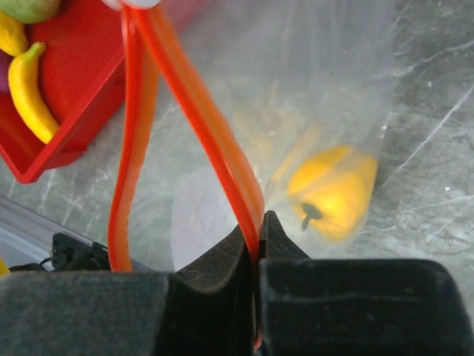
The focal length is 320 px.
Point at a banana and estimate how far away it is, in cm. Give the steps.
Position in the image: (27, 89)
Edge pixels: (24, 52), (39, 139)
Size in the image = √((39 − 24)² + (139 − 52)²) = 88 px
Physical size ≈ 13.1 cm
Depth = focal length × physical size / size in the image = 320 × 13.1 / 88 = 47.6 cm
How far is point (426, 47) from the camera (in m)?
0.32
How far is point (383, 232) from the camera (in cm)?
36.1
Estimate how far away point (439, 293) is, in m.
0.03
